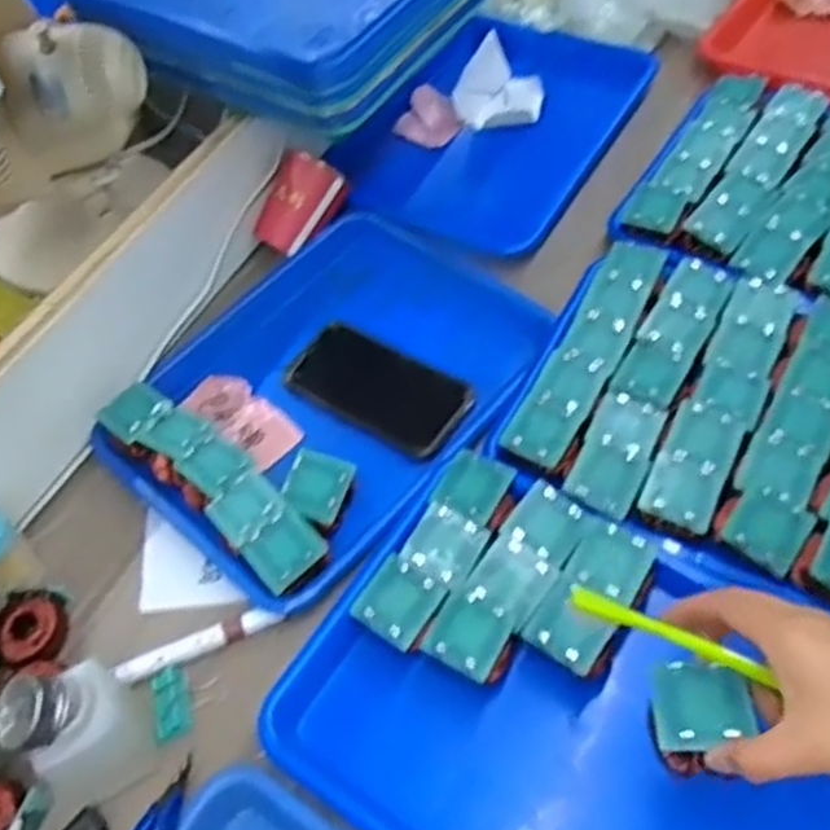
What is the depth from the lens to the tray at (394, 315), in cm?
72.7
